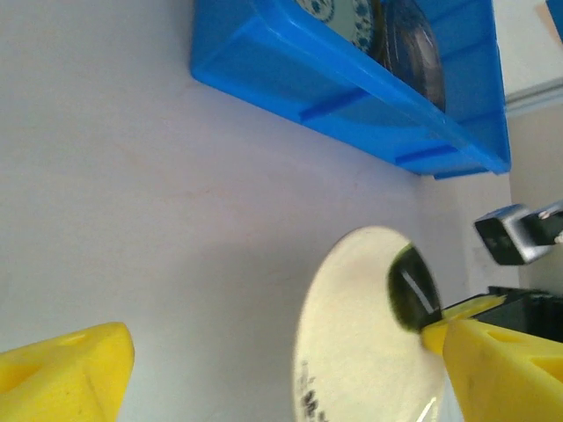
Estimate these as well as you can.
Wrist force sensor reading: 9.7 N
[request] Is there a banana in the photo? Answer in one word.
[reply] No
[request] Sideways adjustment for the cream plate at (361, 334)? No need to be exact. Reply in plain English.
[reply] That's 5 cm to the right.
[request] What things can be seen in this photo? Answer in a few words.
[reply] Blue bin with dishes, white plate, yellow gripper fingers
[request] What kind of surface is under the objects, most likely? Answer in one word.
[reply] Table
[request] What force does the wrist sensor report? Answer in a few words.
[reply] 9.7 N
